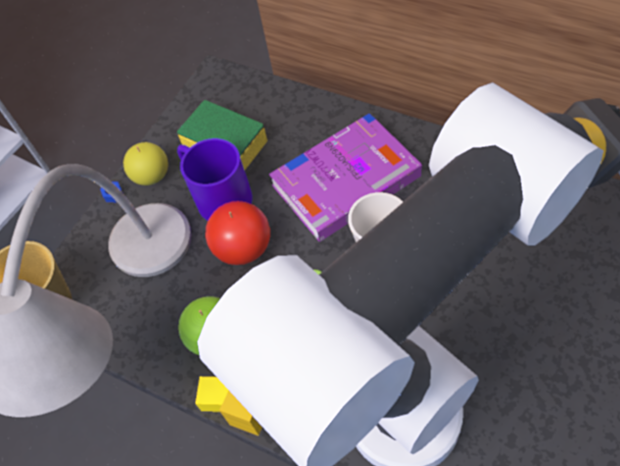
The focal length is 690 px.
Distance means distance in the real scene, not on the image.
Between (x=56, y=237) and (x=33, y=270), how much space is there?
4.209 ft

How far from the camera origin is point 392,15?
1.100 meters

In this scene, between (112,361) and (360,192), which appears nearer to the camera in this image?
(112,361)

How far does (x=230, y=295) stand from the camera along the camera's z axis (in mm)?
433

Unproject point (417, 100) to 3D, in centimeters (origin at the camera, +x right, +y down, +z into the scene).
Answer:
(19.4, -23.9, 123.7)

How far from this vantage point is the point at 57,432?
178.5cm

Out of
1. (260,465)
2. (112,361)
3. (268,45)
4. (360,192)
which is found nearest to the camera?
(112,361)

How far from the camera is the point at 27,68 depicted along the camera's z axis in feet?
8.269

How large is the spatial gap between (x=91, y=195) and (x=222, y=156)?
53.79 inches

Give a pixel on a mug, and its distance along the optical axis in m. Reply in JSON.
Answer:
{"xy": [214, 169], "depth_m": 0.956}

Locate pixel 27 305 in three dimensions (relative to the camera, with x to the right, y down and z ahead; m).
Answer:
(-0.245, 0.063, 0.606)

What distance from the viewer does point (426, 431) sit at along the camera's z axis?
62.6cm

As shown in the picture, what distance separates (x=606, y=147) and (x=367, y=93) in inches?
27.38

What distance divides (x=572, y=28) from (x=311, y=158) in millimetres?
411

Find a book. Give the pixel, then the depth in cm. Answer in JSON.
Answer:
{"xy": [344, 175], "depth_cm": 92.9}

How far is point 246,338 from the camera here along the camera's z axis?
0.423 m

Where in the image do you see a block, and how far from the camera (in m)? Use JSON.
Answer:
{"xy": [211, 393], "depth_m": 0.788}

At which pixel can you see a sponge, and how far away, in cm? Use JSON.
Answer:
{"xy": [225, 129], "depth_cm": 98.1}

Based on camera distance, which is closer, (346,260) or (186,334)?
(346,260)

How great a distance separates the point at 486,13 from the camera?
3.309 feet

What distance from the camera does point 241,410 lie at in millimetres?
745
